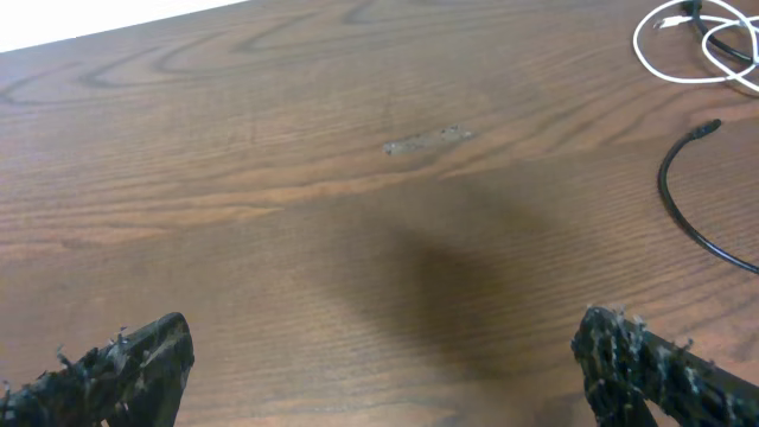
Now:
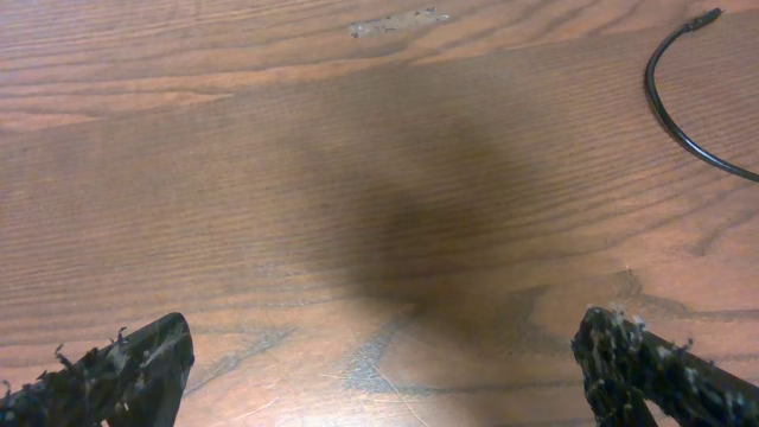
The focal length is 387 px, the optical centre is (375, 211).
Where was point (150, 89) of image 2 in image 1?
[212, 204]
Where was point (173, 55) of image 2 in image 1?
[233, 174]
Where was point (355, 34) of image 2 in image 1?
[388, 152]
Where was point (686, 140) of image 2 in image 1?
[706, 243]
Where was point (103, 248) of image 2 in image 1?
hidden
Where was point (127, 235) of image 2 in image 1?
hidden
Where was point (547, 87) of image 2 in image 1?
[566, 194]
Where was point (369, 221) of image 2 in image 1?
[407, 326]
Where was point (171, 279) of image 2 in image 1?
[225, 382]
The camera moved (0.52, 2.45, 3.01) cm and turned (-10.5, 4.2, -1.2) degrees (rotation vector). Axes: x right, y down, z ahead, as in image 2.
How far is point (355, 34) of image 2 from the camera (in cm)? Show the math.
In image 1: (388, 152)
Lens distortion: small
Without the rotation = (388, 152) rotated by (10.5, -4.2, 1.2) degrees = (362, 76)
Disparity in y = 76 - 34 = 42 px
Pixels from centre = 76 - 211 = -135 px
Depth = (focal length × move down - pixels from centre × move ahead) / disparity = (387 × 2.45 - (-135) × 3.01) / 42 = (948.15 - (-406.35)) / 42 = 1354.5 / 42 = 32.2 cm
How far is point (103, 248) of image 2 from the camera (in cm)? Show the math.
In image 1: hidden, so can't triangulate
Depth ≈ 26.1 cm
